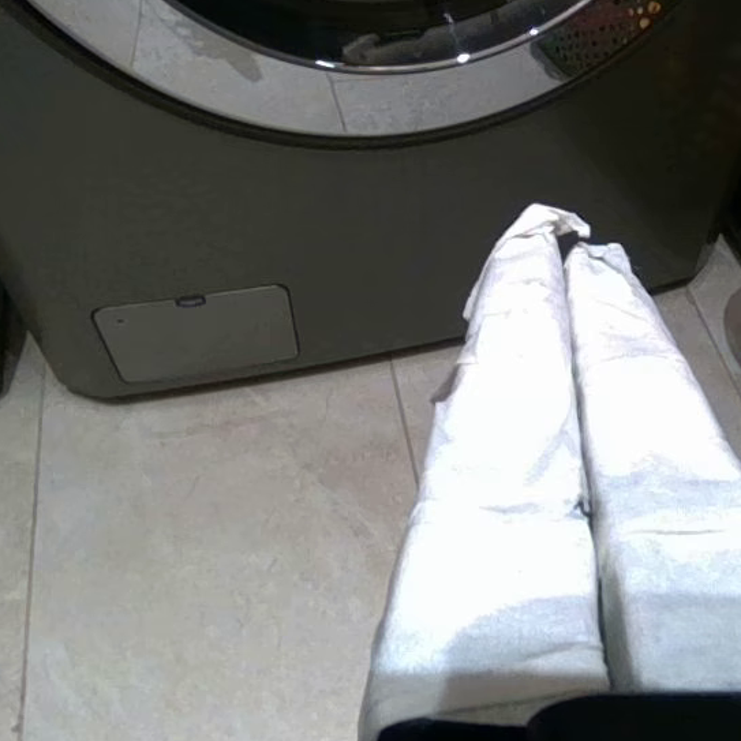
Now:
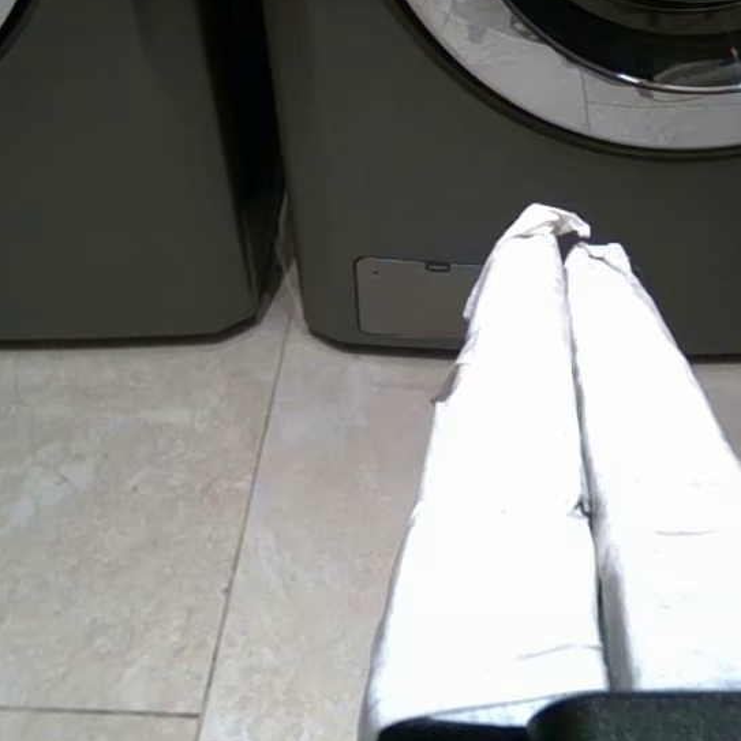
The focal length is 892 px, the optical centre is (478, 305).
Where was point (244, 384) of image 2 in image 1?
[0, 470]
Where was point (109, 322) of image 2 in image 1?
out of view
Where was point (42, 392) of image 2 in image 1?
out of view
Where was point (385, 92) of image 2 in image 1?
[60, 128]
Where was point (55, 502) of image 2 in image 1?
out of view
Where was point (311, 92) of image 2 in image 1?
out of view
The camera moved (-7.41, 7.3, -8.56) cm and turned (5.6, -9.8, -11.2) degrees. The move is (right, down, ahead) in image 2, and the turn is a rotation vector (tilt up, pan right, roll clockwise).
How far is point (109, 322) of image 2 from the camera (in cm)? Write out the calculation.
Same point in image 1: out of view, so can't triangulate
Depth ≈ 90.9 cm
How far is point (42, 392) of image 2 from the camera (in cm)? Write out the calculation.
Same point in image 1: out of view, so can't triangulate
Depth ≈ 90.5 cm
